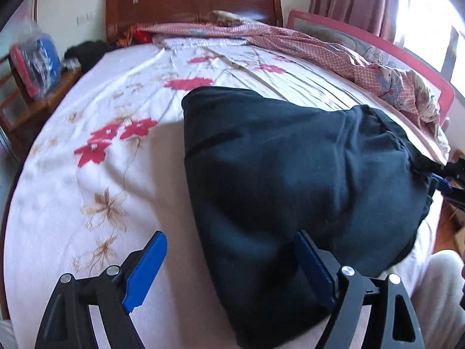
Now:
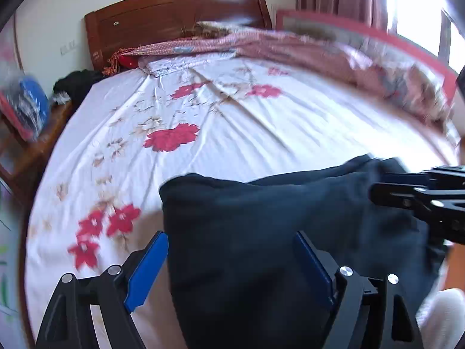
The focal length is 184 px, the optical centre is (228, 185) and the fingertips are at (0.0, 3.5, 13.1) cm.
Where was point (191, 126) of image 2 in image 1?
[207, 79]
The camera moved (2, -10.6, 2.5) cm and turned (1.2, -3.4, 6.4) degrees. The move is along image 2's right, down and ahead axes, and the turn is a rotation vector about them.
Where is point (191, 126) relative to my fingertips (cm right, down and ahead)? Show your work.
In image 1: (207, 79)
Lens distortion: too large to triangulate
Depth: about 33.6 cm
Right of the camera: about -7.1 cm
Down from the camera: about -11.4 cm
Offset = (right, down, depth) - fingertips = (-7.1, -11.4, 33.6) - (0.0, 3.5, 13.1) = (-7.1, -14.9, 20.5) cm
Is that point where the fingertips would close? no
